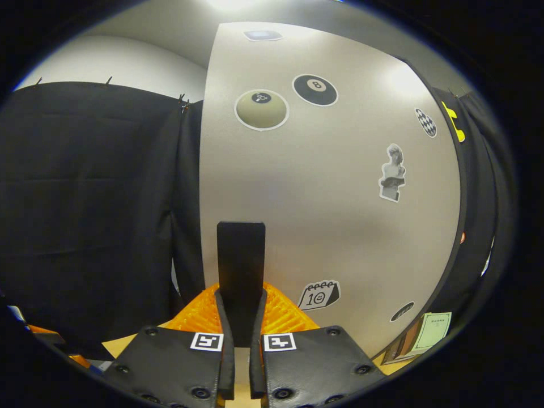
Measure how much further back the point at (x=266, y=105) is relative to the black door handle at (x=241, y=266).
Roughly 27 mm.
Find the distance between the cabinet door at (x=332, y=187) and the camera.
Around 142 mm.
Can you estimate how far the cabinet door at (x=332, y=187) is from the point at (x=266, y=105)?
About 94 mm.
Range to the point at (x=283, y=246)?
Estimated at 141 mm.
